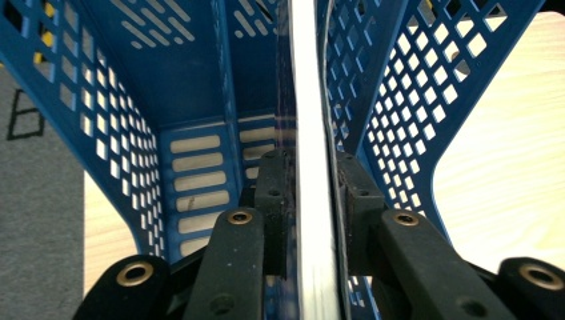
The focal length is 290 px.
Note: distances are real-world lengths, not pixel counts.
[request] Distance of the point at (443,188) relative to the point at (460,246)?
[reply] 70 mm
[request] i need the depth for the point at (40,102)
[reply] 125 mm
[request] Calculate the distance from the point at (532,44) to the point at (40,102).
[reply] 657 mm
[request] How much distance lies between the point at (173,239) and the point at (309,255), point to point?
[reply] 276 mm
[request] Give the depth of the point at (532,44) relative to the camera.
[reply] 482 mm
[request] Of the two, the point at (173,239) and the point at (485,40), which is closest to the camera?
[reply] the point at (485,40)
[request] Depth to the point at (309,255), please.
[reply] 68 mm
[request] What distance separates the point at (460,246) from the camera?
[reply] 336 mm
